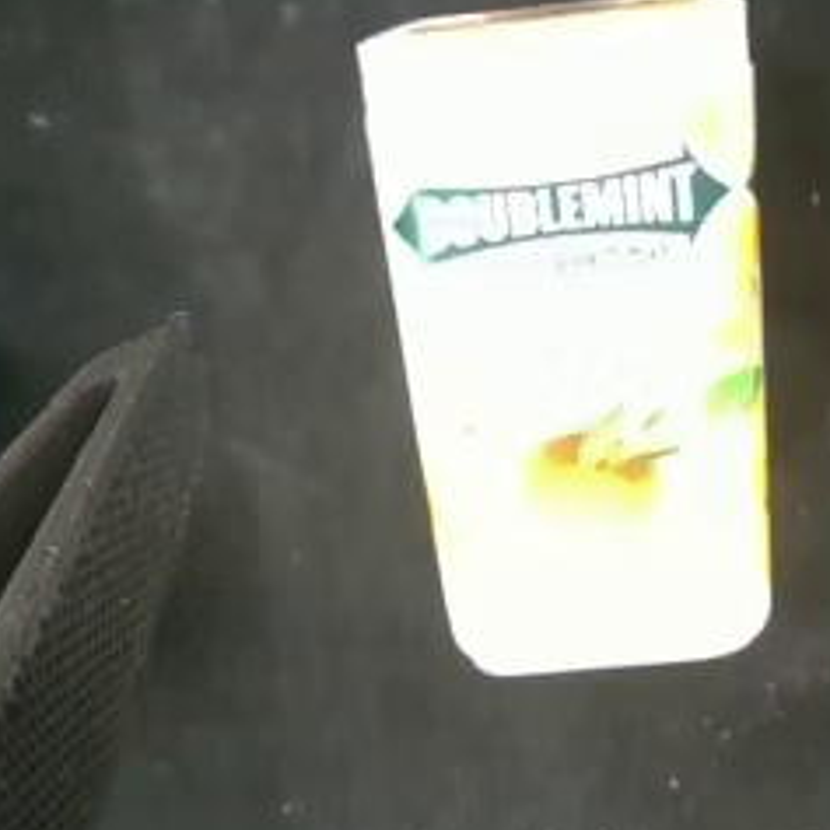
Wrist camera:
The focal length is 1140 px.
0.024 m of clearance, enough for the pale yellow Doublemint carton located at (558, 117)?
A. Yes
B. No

B

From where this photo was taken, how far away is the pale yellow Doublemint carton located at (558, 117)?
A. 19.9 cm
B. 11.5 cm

B

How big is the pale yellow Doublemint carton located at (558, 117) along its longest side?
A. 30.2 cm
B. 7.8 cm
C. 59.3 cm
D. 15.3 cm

B

